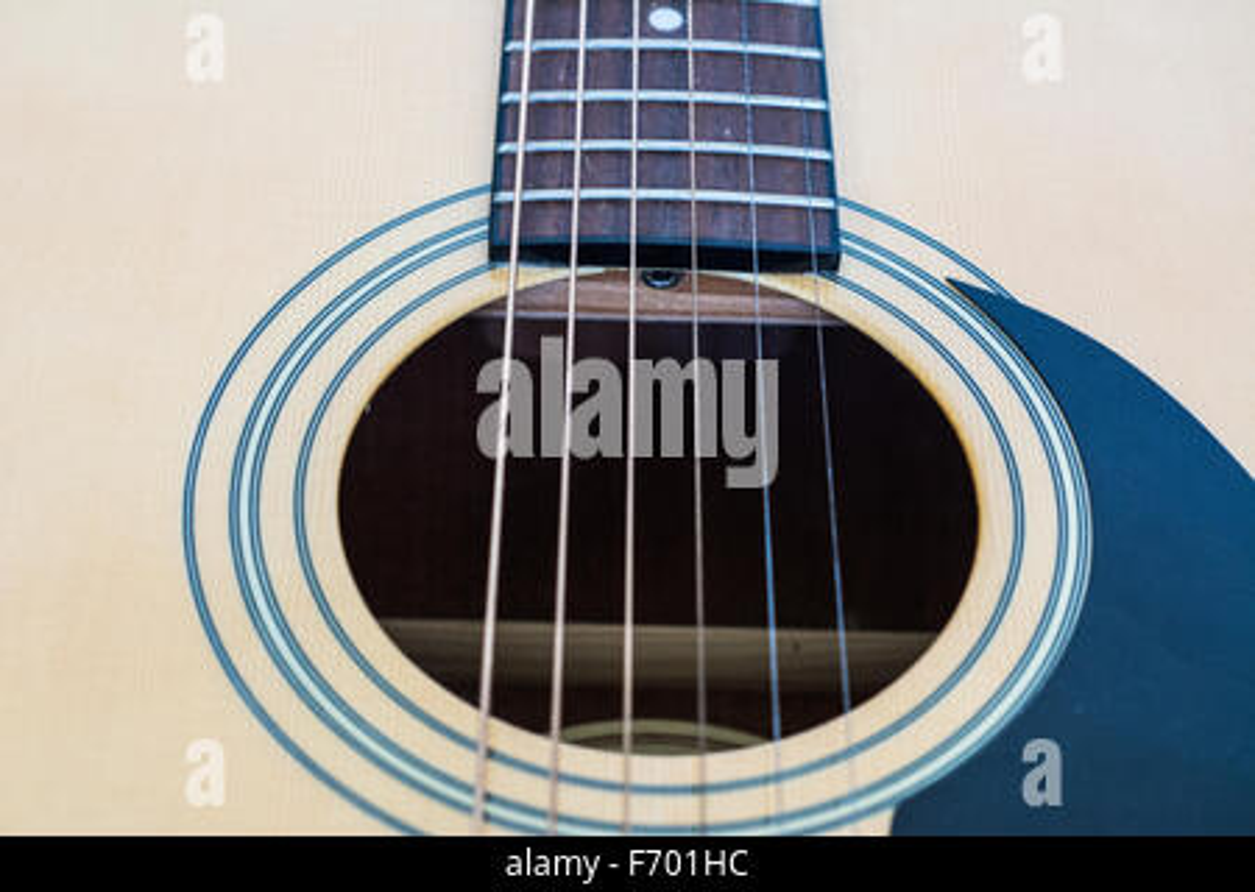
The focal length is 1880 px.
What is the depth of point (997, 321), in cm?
27.5
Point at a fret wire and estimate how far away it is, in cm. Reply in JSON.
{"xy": [673, 149], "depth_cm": 28.7}
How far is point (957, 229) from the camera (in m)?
0.284
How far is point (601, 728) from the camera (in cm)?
31.6
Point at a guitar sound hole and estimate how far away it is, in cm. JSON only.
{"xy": [737, 675], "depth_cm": 32.9}
